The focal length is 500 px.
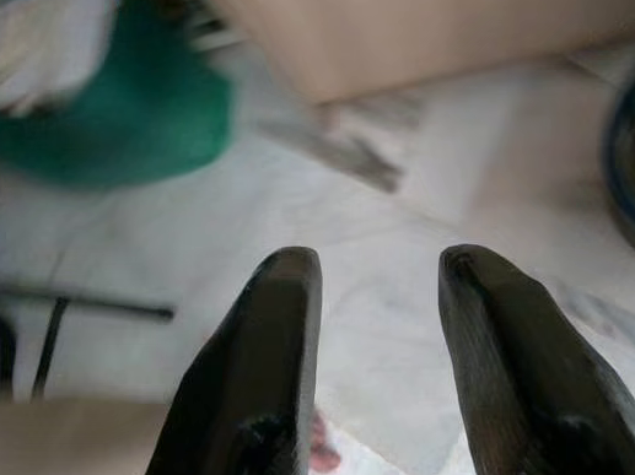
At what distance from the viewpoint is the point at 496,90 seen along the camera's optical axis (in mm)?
761

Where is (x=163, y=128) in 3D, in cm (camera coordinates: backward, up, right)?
(-79.6, 17.3, -24.0)

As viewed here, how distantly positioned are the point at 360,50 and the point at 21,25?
553 millimetres

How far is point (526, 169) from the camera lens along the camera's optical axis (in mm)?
714

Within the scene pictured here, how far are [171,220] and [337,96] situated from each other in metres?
0.365

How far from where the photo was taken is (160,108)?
784mm

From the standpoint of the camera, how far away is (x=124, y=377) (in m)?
0.847

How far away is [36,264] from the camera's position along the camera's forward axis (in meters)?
0.955

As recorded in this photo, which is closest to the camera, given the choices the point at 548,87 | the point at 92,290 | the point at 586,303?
the point at 586,303

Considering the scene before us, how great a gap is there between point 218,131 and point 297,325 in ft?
2.720

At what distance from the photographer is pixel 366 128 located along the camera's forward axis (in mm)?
791

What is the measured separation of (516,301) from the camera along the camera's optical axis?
0.070 meters

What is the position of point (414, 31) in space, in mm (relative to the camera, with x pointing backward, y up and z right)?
(-559, 236, 111)

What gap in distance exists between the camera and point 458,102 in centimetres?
76.4

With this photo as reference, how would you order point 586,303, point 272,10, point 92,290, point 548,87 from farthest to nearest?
point 92,290
point 548,87
point 586,303
point 272,10

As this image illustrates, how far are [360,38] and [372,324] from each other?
0.376 m

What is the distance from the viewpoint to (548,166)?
2.328 feet

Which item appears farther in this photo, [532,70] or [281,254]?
[532,70]

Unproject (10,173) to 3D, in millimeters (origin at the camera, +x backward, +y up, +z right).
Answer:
(-1032, 129, -615)

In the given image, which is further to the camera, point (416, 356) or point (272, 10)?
point (416, 356)

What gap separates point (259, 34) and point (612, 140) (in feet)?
1.229

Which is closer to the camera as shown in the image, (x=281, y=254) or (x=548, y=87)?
(x=281, y=254)

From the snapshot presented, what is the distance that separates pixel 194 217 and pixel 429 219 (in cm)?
40.1
